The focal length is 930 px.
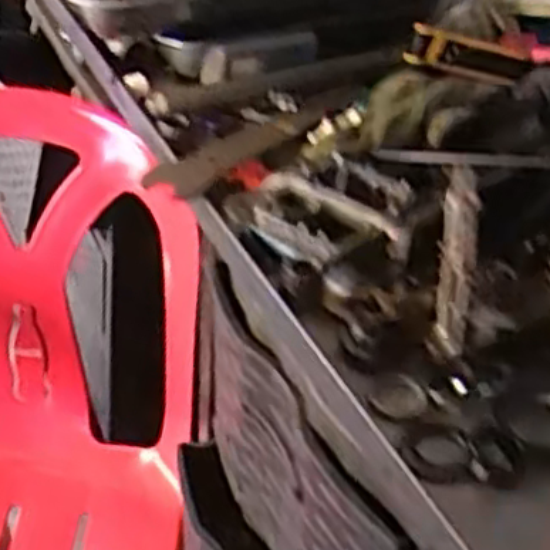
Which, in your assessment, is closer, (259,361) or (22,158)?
(259,361)

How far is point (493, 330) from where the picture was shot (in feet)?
1.92

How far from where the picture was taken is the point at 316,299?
0.60 metres

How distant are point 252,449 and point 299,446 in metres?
0.11

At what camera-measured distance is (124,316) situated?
48.98 inches

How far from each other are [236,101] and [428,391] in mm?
364

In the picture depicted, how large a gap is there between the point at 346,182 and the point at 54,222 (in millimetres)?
453

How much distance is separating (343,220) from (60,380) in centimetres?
53.5

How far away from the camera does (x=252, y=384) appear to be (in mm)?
693

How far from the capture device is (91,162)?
3.223ft

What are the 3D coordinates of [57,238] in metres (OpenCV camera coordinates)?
(-0.238, -0.039, 1.040)

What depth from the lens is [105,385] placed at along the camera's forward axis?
1235 millimetres

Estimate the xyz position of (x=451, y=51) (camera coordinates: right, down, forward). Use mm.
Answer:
(160, -201, 844)

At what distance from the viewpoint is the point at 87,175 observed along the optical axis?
99.1cm

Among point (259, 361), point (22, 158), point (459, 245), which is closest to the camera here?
point (459, 245)

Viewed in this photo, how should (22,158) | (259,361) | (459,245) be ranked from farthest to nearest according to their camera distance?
(22,158) > (259,361) > (459,245)

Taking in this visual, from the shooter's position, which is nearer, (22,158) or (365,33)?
(365,33)

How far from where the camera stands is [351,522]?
1.906ft

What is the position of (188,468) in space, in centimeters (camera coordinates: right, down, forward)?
(-8.1, 18.1, 86.3)

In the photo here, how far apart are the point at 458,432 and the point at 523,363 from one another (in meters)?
0.10

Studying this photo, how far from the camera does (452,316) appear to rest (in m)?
0.51

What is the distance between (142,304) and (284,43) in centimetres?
51.2
